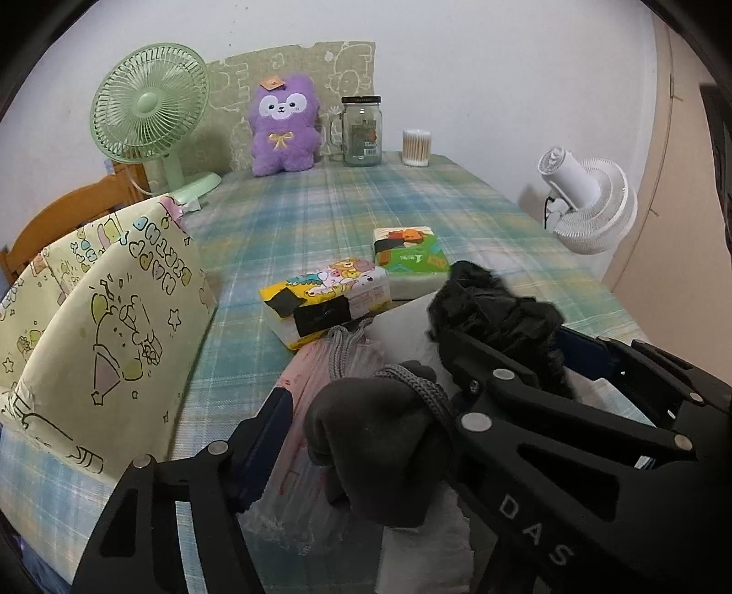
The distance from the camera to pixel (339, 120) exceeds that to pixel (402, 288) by 30.3 centimeters.
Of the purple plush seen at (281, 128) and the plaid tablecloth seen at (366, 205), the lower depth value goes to the plaid tablecloth.
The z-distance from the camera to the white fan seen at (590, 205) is 48.2 centimeters.
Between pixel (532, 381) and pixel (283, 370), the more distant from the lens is pixel (283, 370).
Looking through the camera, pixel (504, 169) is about 61.6 centimeters away.
